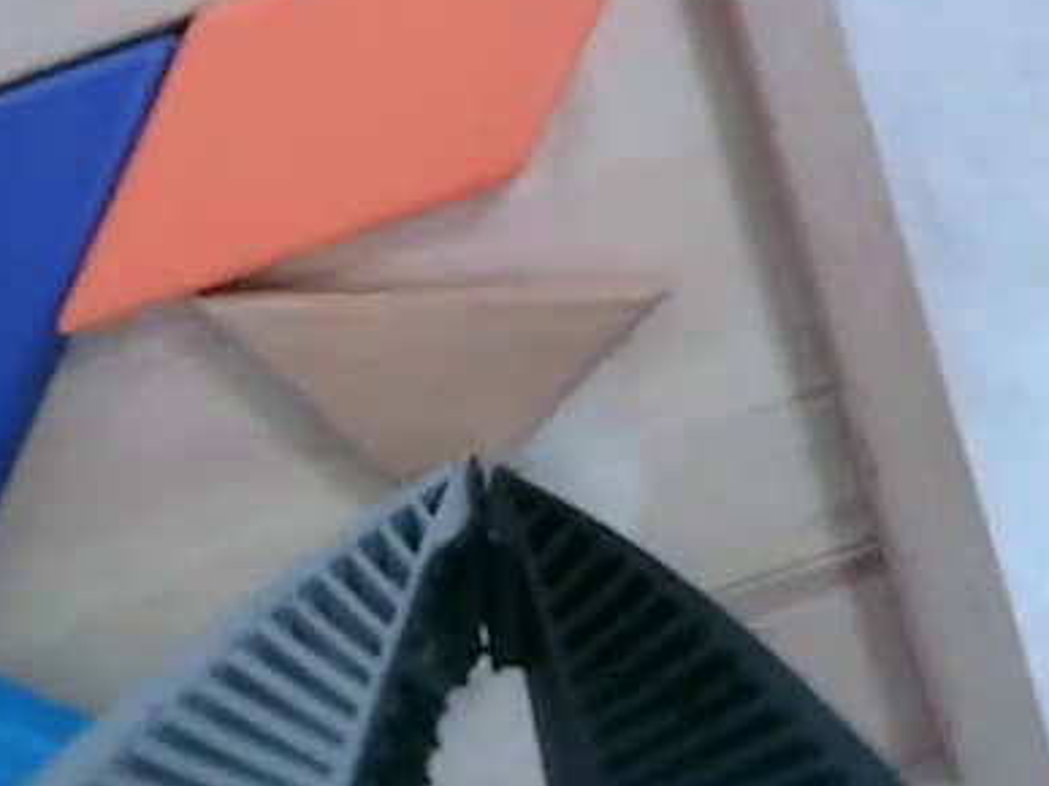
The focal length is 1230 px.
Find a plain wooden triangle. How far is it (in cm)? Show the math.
Pixel: (429, 375)
Edges: (432, 288), (437, 464)
Size in pixels = √((437 - 432)² + (464 - 288)²) = 176 px
Physical size ≈ 1.8 cm
Distance from the camera = focal length · physical size / size in pixels = 1230 · 1.8 / 176 = 12.6 cm
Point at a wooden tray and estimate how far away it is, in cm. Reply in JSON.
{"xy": [765, 435], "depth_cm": 12.5}
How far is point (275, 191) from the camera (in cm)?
11.5
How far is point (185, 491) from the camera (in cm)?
12.6
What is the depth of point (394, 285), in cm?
12.2
